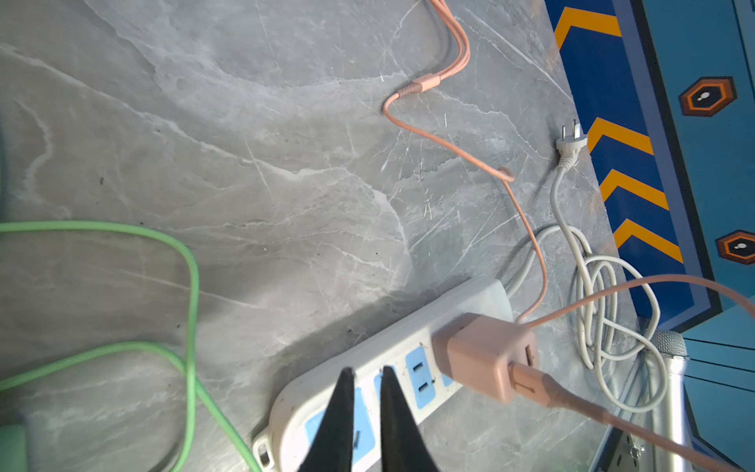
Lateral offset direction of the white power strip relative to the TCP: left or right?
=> Right.
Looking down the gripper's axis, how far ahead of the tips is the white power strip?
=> About 5.4 centimetres.
